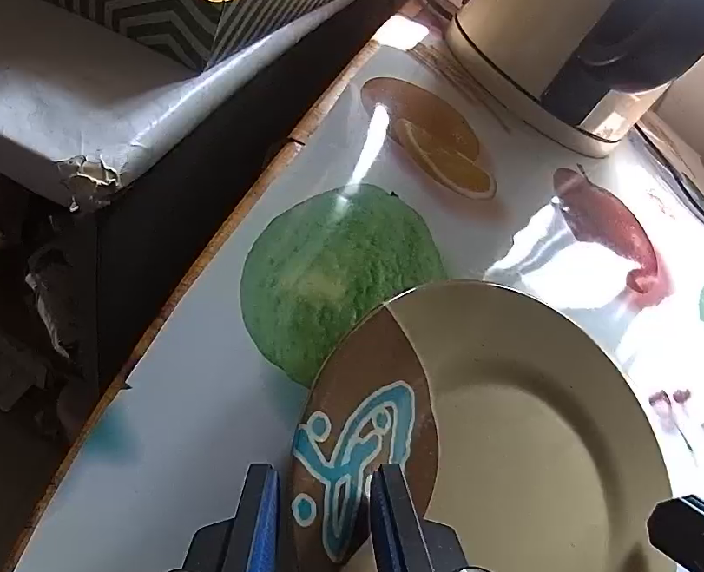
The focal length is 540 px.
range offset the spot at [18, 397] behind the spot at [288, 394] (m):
0.470
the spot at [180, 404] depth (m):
0.133
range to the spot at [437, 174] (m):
0.232
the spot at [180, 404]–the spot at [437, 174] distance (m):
0.153
